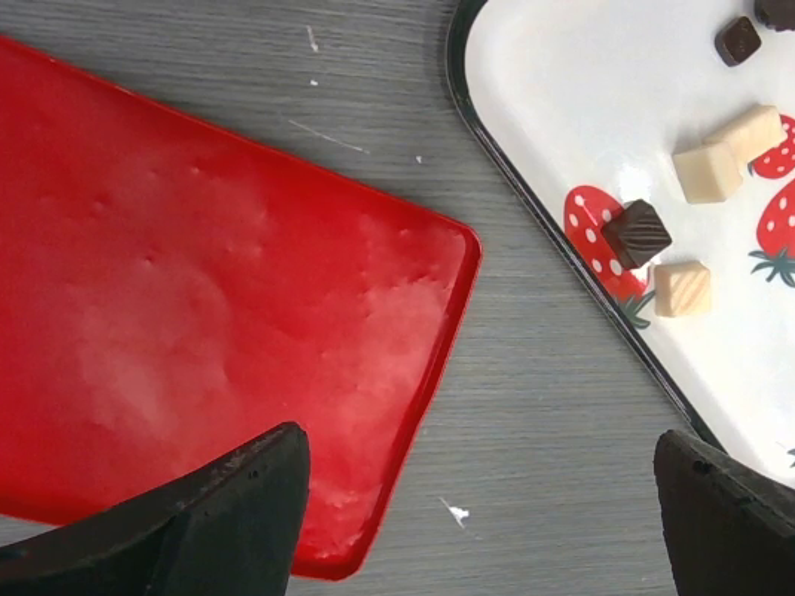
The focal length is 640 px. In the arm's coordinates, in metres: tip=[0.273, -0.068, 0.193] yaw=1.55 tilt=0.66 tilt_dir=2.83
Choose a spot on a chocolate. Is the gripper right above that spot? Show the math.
Chocolate: at (636, 237)
Spot straight below the gripper: (405, 313)
Offset right in the image ≈ 0.112 m
Offset up in the image ≈ 0.037 m
Image right, in the arm's axes = (cos(yaw), sin(yaw)) = (cos(1.55), sin(1.55)) = (0.021, 1.000)
Image up, in the arm's axes = (-sin(yaw), cos(yaw)) = (-1.000, 0.021)
Move = offset right · image right + offset up · image up = 0.112 · (0.021, 1.000) + 0.037 · (-1.000, 0.021) = (-0.035, 0.113) m
New position = tip + move = (0.273, -0.068) + (-0.035, 0.113) = (0.238, 0.045) m
Length of the move = √((-0.035)² + 0.113²) = 0.118 m
Lined up (within 0.02 m)? 0.118 ≥ 0.02, so no
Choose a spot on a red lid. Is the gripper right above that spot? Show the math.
Red lid: at (146, 290)
Spot straight below the gripper: (405, 313)
Offset right in the image ≈ -0.118 m
Offset up in the image ≈ 0.015 m
Image right, in the arm's axes = (cos(yaw), sin(yaw)) = (cos(1.55), sin(1.55)) = (0.021, 1.000)
Image up, in the arm's axes = (-sin(yaw), cos(yaw)) = (-1.000, 0.021)
Move = offset right · image right + offset up · image up = -0.118 · (0.021, 1.000) + 0.015 · (-1.000, 0.021) = (-0.017, -0.118) m
New position = tip + move = (0.273, -0.068) + (-0.017, -0.118) = (0.256, -0.186) m
Length of the move = √((-0.017)² + (-0.118)²) = 0.119 m
Lined up (within 0.02 m)? 0.119 ≥ 0.02, so no
